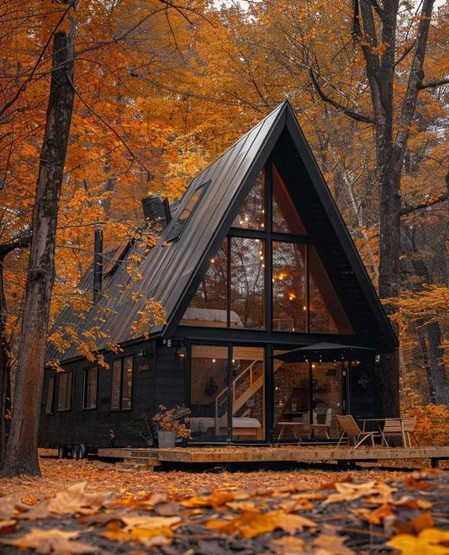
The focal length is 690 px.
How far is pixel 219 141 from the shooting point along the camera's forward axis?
25178 mm

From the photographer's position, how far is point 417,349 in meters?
29.7

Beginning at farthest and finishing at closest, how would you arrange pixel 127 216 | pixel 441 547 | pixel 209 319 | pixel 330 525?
pixel 127 216, pixel 209 319, pixel 330 525, pixel 441 547

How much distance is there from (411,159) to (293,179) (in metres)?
15.7

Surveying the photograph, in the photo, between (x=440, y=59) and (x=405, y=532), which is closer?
(x=405, y=532)

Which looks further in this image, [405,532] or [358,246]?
[358,246]

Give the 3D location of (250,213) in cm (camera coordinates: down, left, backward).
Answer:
(-144, -60, -1567)

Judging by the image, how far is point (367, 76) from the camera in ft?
58.0

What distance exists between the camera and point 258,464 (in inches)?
504

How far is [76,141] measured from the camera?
14191 millimetres

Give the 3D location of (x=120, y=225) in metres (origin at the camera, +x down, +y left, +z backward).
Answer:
(-1.03, 2.04, -13.66)

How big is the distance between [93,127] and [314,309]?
6.34 meters

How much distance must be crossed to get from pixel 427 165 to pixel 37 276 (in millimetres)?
18492

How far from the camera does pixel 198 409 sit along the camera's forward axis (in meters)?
14.3

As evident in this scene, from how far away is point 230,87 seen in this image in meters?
24.0

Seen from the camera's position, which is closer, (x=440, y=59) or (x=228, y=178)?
(x=228, y=178)

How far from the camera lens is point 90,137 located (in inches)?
549

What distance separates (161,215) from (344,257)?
6.04 m

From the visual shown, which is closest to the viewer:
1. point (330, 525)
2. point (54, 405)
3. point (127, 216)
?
point (330, 525)

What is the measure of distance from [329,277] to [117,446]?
20.5 ft

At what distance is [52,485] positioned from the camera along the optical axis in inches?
351

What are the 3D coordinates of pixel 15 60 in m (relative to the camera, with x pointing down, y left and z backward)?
(-4.21, 4.06, -13.56)

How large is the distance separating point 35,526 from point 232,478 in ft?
24.3
